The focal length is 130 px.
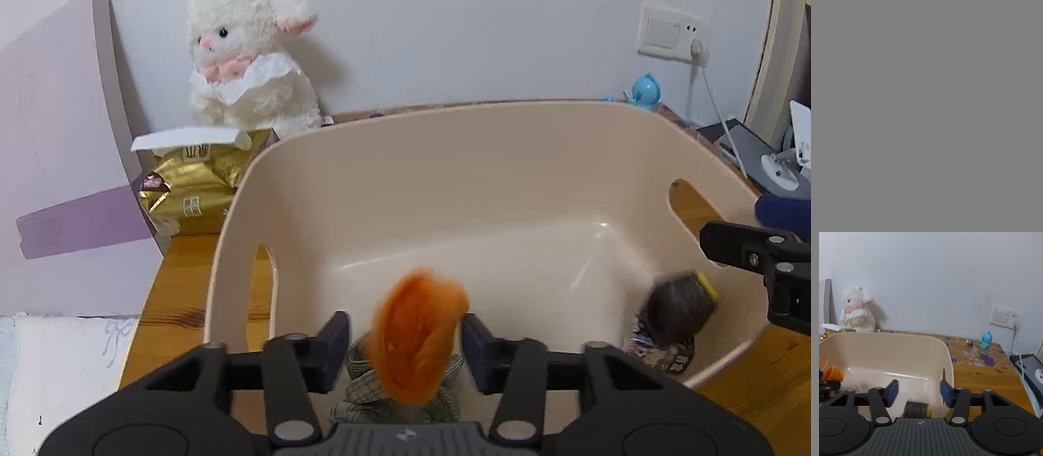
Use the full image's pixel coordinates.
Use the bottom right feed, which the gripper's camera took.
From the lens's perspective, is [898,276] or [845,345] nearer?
[845,345]

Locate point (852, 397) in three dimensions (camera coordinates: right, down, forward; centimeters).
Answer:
(-5.3, 3.6, 7.0)

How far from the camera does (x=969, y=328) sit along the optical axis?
1.826 feet

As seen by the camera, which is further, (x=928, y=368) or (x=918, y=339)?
(x=928, y=368)

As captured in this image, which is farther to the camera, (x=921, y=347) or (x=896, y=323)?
(x=896, y=323)

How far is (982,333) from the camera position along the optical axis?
0.562m

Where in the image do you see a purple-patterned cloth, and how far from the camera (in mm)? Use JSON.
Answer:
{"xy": [973, 356], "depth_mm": 450}

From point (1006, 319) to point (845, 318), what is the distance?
68.6 centimetres

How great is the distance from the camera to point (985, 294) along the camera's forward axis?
47.9 centimetres

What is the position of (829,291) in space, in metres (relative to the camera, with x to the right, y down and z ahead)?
(-0.515, -0.287, 0.469)

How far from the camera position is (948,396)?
0.316 feet

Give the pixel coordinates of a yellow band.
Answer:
[929, 411]

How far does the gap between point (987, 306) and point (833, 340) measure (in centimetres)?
57.0

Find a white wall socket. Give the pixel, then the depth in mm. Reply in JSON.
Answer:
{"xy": [1005, 317], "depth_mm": 509}

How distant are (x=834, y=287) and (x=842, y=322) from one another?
0.245 metres

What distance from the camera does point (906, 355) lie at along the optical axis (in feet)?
1.000

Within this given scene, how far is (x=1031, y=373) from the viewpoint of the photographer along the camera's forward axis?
43.8 centimetres

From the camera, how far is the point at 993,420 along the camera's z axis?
5.2 centimetres

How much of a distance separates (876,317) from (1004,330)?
614 mm

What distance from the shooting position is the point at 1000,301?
19.03 inches
